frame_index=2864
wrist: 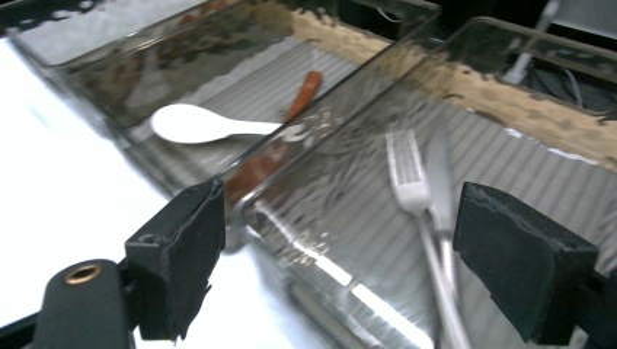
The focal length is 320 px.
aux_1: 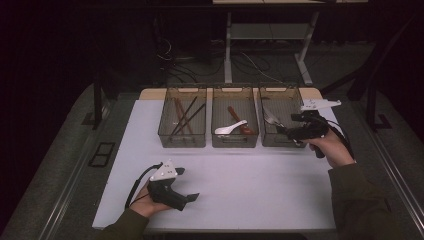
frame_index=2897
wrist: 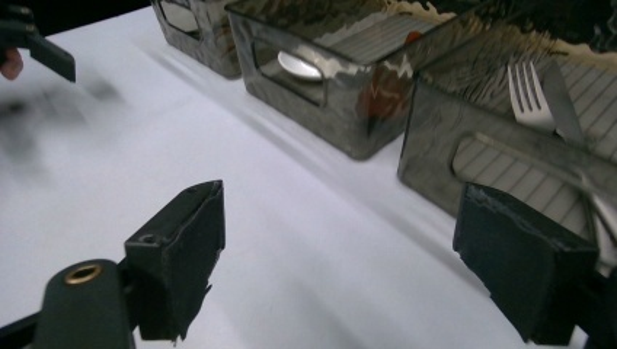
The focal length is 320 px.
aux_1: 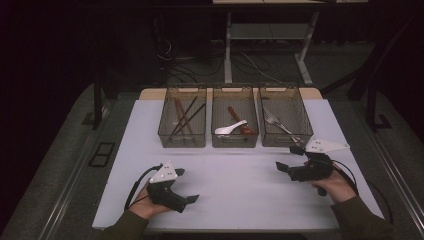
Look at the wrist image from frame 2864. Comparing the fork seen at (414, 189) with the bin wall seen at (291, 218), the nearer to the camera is the bin wall.
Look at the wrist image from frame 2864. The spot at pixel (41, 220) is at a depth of 23.7 centimetres.
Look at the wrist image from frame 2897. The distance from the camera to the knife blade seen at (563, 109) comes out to 25.0 centimetres.
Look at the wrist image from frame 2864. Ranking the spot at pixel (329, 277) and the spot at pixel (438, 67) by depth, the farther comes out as the spot at pixel (438, 67).
